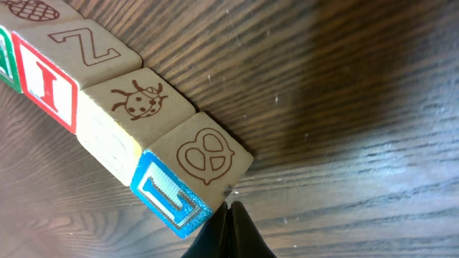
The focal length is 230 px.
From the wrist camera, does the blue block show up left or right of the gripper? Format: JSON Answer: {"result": "left"}
